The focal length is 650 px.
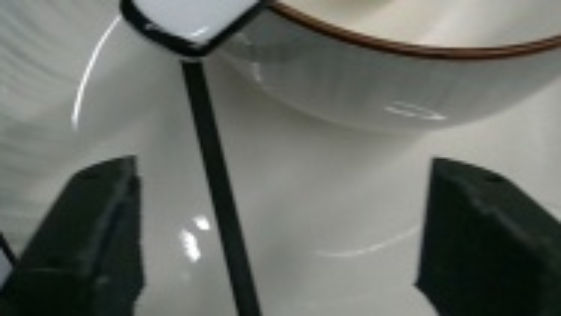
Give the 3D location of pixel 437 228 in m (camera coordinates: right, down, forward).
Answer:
(0.023, 0.010, 0.099)

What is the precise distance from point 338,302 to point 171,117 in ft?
0.225

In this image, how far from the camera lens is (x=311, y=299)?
6.42 inches

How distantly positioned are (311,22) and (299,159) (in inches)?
2.65

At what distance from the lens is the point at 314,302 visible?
16.3 cm

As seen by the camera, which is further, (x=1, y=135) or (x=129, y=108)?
(x=129, y=108)

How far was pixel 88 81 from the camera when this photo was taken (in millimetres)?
183

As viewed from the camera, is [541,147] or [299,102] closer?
[299,102]

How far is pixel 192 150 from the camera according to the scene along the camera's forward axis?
17.9 cm

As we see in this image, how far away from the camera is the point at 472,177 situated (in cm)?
9.4

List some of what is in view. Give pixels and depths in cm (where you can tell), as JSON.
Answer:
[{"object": "black chopstick", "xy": [231, 242]}, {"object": "plate", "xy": [46, 108], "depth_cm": 17.2}]

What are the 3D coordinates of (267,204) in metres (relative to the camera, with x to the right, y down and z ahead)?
(-0.004, 0.012, 0.174)

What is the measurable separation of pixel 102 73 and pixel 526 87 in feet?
0.374

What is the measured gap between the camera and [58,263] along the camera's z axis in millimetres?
70

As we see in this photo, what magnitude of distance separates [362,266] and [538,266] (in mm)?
95

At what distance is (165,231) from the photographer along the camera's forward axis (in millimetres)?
168

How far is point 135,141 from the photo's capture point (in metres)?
0.179

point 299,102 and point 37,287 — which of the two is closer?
point 37,287
